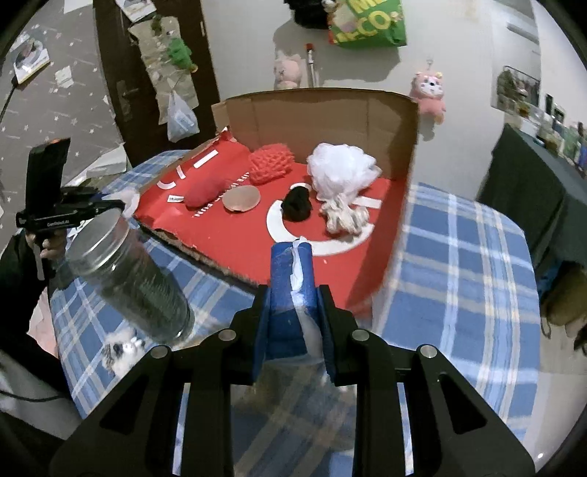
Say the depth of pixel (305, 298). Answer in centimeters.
roughly 10.9 cm

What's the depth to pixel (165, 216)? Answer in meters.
roughly 0.317 m

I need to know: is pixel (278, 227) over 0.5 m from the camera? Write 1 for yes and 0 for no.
0

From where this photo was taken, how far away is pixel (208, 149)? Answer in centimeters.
roughly 39.4 cm

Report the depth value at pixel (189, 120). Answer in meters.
roughly 1.142 m

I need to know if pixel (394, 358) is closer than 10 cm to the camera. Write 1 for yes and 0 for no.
1

